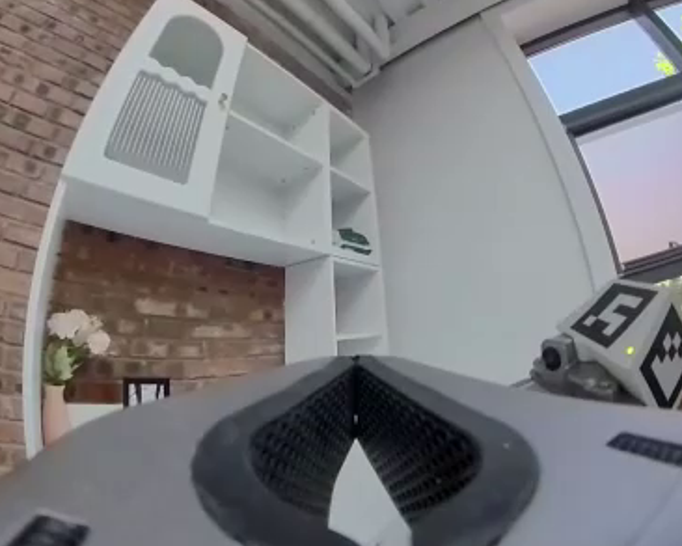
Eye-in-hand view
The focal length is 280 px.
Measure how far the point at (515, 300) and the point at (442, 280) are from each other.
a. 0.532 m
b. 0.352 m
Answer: b. 0.352 m
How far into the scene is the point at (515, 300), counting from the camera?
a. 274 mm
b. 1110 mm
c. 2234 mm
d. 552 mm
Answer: b. 1110 mm
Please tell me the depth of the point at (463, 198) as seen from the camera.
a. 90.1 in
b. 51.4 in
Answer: b. 51.4 in
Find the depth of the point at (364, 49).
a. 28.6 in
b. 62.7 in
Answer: b. 62.7 in
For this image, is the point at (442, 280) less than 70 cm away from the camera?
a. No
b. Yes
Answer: a. No
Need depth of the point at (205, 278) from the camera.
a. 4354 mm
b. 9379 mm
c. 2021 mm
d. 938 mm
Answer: d. 938 mm
